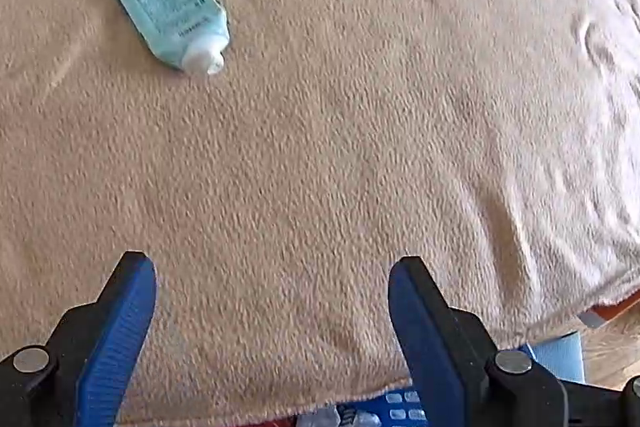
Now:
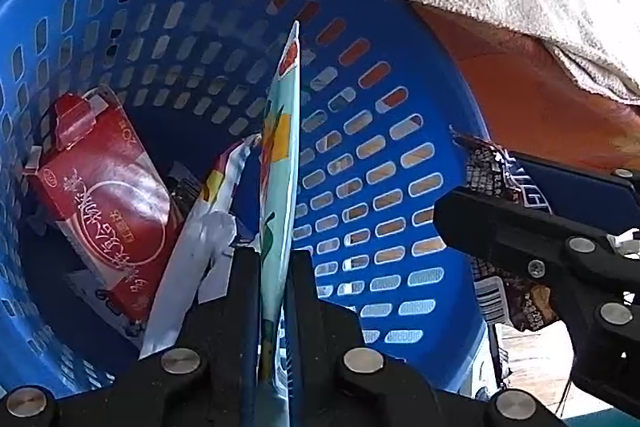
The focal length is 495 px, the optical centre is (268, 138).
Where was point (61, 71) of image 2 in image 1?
hidden
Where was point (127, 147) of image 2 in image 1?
hidden
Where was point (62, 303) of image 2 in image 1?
out of view
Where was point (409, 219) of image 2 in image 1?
hidden
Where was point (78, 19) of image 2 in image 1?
hidden
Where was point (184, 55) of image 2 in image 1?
hidden
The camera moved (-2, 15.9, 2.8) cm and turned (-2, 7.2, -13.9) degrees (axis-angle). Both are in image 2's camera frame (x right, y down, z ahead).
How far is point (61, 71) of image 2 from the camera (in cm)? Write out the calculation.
Same point in image 1: hidden, so can't triangulate
Depth by eye ≈ 24.9 cm
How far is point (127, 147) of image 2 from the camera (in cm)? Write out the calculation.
Same point in image 1: hidden, so can't triangulate
Depth by eye ≈ 31.3 cm
